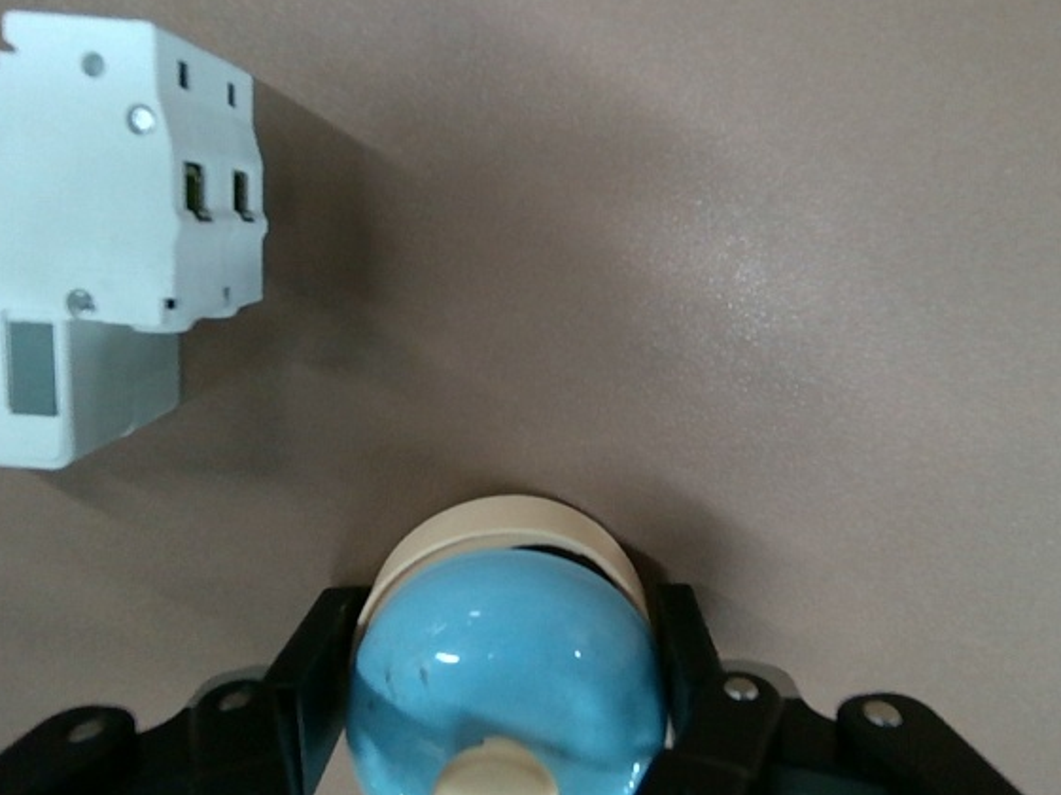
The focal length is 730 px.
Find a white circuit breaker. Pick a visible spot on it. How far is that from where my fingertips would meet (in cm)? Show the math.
Where the fingertips would meet: at (506, 616), depth ≈ 16.4 cm
White circuit breaker: at (106, 224), depth ≈ 10.4 cm
Ahead = object depth - fingertip depth = 10.4 - 16.4 = -6.0 cm
Right of the fingertips ≈ -5.3 cm
Down from the fingertips ≈ -7.8 cm
Distance = sqrt(ahead^2 + right^2 + down^2) = sqrt((-6.0)^2 + (-5.3)^2 + (-7.8)^2) = 11.2 cm
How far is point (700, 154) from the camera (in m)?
0.14
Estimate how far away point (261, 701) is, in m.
0.11
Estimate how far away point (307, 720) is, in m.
0.12
